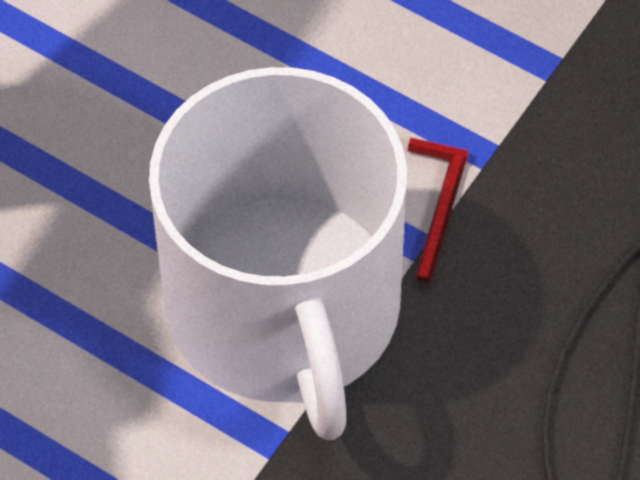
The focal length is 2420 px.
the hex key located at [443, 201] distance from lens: 923mm
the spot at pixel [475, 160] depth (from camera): 939mm
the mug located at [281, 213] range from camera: 922mm
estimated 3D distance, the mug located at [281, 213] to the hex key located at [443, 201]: 62mm
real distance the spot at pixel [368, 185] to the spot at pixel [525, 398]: 97mm
